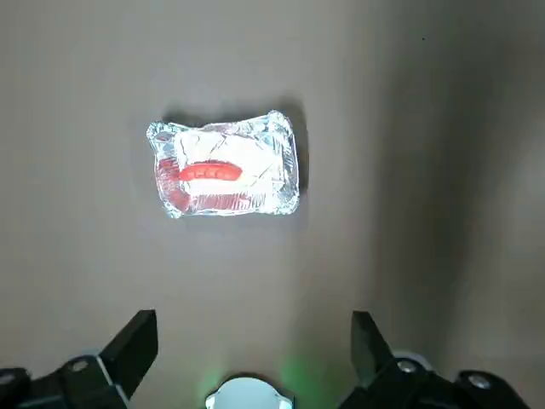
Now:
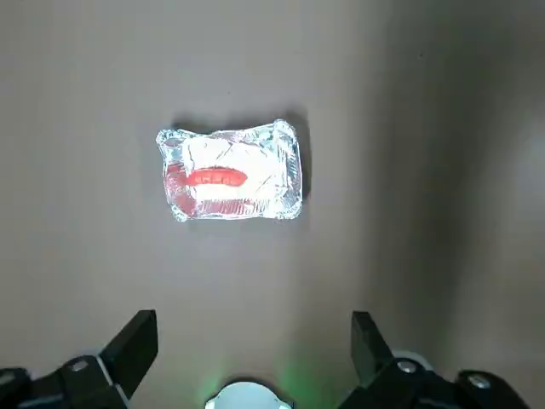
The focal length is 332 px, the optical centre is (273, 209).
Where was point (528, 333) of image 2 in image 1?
[532, 326]
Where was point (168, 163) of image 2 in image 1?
[159, 158]
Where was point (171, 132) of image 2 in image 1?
[162, 126]
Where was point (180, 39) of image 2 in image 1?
[168, 28]
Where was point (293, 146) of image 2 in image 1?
[288, 138]
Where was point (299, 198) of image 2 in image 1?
[296, 193]
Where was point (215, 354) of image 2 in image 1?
[215, 350]
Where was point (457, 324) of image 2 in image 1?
[460, 318]
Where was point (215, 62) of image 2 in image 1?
[206, 51]
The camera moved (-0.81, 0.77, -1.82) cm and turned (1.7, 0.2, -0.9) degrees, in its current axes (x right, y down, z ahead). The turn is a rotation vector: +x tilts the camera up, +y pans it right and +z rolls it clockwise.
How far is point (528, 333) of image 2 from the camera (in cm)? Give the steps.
Match in image 1: (532, 326)
Lens distortion: small
Without the rotation = (532, 326) rotated by (-1.7, -0.2, 0.9) degrees = (531, 341)
Disparity in y = 341 - 333 = 8 px, too small to triangulate
Estimated depth ≈ 63.0 cm
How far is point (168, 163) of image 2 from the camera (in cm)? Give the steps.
Match in image 1: (159, 158)
Lens distortion: small
Without the rotation = (159, 158) rotated by (-1.7, -0.2, 0.9) degrees = (159, 166)
Disparity in x = 159 - 168 = -9 px, too small to triangulate
Estimated depth ≈ 53.4 cm
